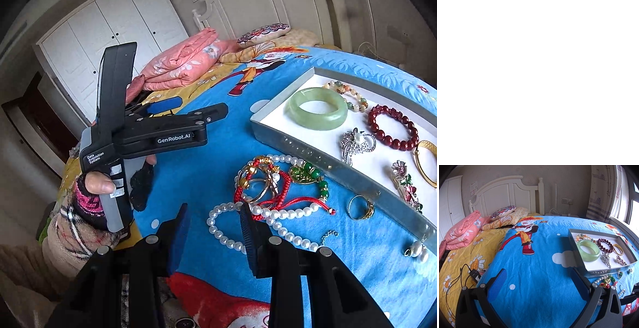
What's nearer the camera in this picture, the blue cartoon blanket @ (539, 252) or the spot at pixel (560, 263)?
The spot at pixel (560, 263).
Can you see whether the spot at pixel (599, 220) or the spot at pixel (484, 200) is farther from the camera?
The spot at pixel (484, 200).
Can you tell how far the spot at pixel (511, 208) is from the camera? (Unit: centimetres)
81.8cm.
